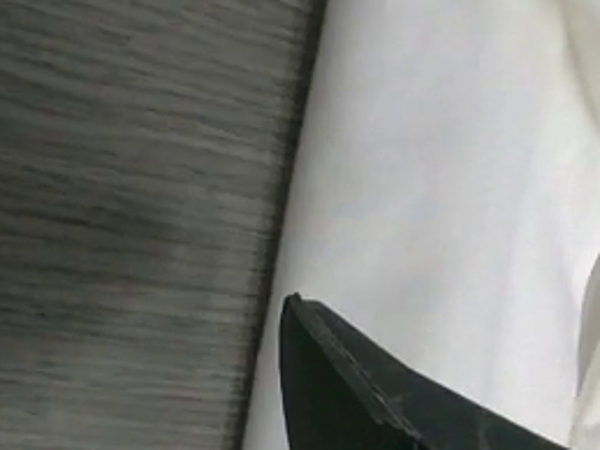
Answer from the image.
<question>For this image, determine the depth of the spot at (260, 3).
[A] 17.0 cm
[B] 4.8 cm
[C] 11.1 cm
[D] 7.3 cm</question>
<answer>A</answer>
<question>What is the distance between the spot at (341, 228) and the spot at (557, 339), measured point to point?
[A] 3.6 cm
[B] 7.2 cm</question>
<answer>B</answer>
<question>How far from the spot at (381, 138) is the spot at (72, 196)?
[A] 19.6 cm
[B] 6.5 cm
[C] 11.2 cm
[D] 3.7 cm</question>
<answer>B</answer>
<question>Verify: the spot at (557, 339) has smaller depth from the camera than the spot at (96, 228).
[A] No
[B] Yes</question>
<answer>A</answer>
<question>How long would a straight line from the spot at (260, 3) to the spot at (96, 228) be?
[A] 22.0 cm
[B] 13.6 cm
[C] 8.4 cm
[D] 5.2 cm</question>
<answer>D</answer>
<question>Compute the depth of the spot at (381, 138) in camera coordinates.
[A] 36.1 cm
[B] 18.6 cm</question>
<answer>B</answer>
